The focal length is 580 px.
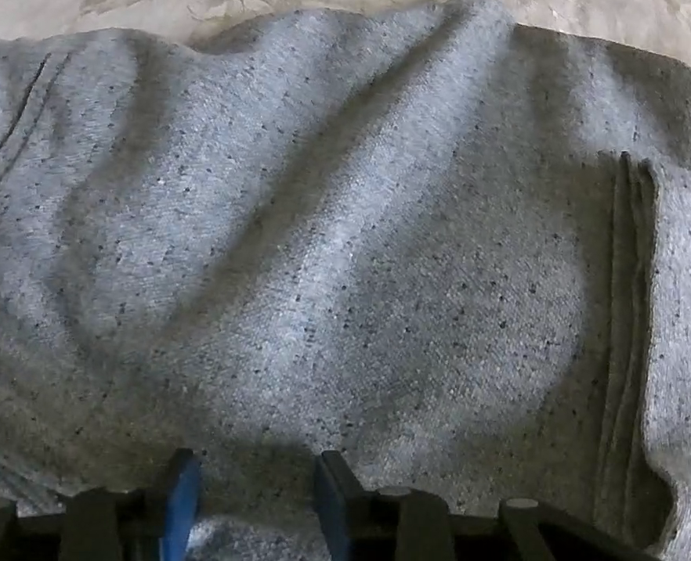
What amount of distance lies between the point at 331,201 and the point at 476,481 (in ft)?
0.294

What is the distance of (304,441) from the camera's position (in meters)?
0.150

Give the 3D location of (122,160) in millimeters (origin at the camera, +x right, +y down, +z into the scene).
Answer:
(-73, -41, 183)

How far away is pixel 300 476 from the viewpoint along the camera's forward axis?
5.79 inches

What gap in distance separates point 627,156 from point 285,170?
0.116 m

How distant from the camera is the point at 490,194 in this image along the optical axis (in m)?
0.185

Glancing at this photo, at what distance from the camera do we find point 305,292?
6.45 inches

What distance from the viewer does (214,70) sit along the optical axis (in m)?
0.196

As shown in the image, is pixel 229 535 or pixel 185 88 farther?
pixel 185 88

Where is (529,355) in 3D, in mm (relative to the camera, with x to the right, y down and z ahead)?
(52, 20, 160)

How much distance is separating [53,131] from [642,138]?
0.694 ft

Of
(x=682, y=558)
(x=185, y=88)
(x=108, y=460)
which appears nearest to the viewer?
(x=682, y=558)

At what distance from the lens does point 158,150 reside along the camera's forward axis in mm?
182

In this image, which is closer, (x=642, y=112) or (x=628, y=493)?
(x=628, y=493)

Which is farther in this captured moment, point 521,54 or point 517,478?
point 521,54

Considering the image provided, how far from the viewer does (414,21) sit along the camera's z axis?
239mm

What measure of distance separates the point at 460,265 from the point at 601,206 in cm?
5.4

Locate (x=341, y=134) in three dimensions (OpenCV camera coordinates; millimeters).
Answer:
(-1, -48, 191)

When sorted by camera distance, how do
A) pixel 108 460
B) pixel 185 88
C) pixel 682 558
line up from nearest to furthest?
pixel 682 558
pixel 108 460
pixel 185 88

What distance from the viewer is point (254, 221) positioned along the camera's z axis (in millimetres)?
180

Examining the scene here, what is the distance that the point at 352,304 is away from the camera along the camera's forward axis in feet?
0.549

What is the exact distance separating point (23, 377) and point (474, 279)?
5.48 inches

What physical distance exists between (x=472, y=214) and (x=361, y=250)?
1.49 inches
